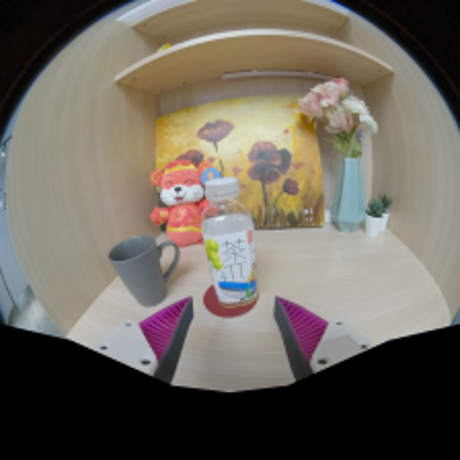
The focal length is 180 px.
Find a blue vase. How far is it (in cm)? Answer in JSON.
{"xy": [348, 206], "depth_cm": 39.0}
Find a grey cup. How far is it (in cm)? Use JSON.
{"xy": [136, 261], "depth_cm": 22.1}
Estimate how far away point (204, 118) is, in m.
0.463
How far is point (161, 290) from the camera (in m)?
0.273
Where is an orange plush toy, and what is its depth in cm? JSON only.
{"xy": [183, 189], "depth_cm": 41.0}
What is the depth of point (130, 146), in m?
0.396
